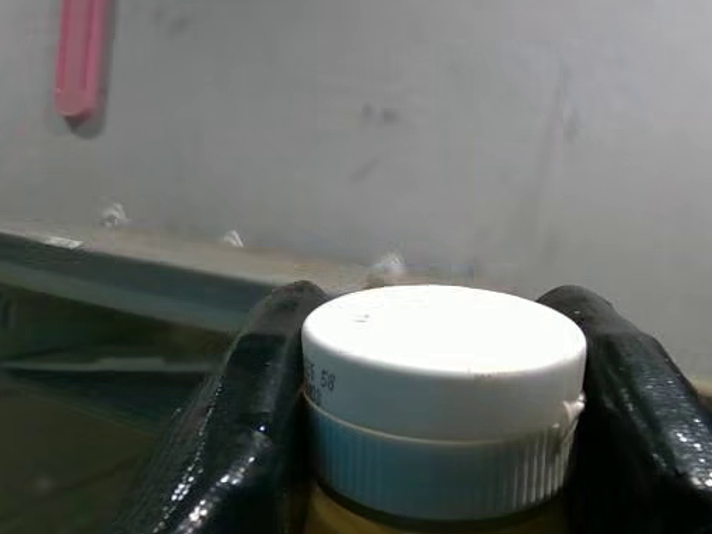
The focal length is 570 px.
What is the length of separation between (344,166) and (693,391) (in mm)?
750

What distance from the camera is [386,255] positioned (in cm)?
77.4

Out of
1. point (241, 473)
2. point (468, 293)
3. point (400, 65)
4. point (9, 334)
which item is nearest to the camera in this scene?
point (241, 473)

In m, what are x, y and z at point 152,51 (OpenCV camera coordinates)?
(-0.302, -0.320, 0.863)

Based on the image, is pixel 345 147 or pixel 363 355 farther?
pixel 345 147

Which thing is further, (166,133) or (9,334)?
(166,133)

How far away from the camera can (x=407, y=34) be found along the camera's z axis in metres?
0.766

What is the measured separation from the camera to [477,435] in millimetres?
59

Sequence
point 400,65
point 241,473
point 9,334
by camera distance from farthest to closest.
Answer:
1. point 400,65
2. point 9,334
3. point 241,473

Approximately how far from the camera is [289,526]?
0.062m

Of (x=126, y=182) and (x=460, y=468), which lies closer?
(x=460, y=468)

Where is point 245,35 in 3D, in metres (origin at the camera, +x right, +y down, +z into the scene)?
(-0.157, -0.331, 0.827)

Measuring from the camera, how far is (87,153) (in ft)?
2.953

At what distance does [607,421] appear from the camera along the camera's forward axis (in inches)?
2.47

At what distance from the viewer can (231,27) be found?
83.1 centimetres

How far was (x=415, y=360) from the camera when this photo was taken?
0.202 feet

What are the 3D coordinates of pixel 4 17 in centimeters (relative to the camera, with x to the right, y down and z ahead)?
(-55.6, -39.6, 93.7)

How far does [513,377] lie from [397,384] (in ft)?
0.041

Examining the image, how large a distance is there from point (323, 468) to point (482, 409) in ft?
0.070

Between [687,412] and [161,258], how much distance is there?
334 mm

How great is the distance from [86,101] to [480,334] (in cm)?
95.9

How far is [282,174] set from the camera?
819 millimetres
